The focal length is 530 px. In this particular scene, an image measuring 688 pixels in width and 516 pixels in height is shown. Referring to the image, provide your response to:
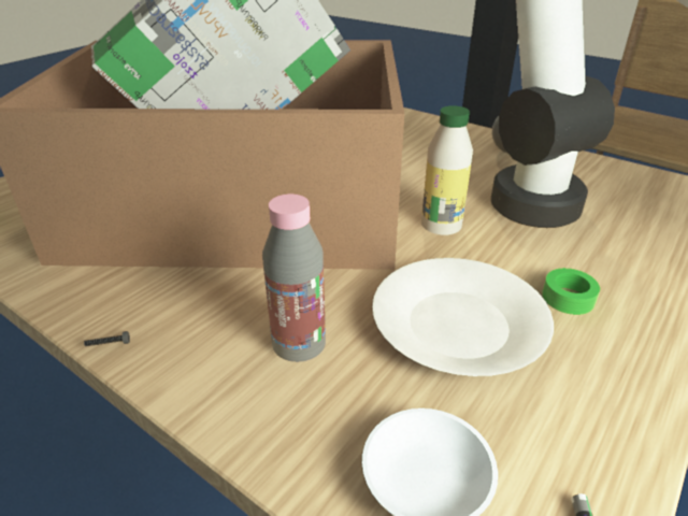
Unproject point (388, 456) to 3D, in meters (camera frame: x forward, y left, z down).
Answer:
(0.377, -0.031, 0.140)

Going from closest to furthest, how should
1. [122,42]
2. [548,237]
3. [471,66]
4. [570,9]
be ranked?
[122,42] < [570,9] < [548,237] < [471,66]

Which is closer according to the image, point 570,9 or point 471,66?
point 570,9

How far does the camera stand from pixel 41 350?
1665 mm

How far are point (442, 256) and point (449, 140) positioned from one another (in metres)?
0.124

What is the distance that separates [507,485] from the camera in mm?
365

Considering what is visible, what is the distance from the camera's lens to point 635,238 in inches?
24.19

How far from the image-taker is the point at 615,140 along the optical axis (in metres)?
1.833

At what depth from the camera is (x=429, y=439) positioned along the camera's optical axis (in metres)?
0.389

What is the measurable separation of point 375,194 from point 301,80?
0.573 ft

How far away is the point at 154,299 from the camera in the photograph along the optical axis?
0.528 metres

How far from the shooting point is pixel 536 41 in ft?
1.848

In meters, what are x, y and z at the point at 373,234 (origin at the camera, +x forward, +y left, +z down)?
(0.543, -0.030, -0.023)

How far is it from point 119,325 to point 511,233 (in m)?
0.432

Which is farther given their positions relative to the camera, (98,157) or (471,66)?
(471,66)

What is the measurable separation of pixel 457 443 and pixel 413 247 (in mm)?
262

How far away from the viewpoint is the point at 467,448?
37.7cm
